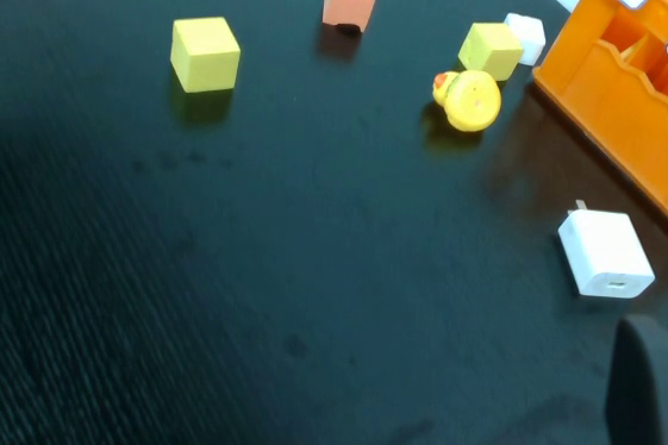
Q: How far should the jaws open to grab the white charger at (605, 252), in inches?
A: 2.0in or so.
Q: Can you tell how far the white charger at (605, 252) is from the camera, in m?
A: Roughly 0.486m.
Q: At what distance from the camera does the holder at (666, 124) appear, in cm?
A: It's 55.2cm away.
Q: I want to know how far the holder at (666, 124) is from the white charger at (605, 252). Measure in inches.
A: Around 5.1in.
